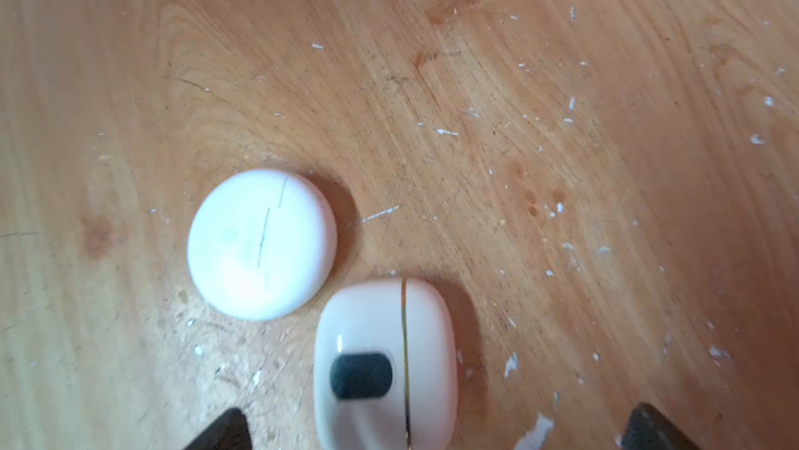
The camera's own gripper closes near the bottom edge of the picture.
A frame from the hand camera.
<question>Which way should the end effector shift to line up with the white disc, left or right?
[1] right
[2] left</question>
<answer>[2] left</answer>
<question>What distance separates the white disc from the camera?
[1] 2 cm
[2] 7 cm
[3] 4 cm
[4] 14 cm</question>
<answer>[4] 14 cm</answer>
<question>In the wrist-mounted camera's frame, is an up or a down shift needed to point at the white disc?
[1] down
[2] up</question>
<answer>[2] up</answer>
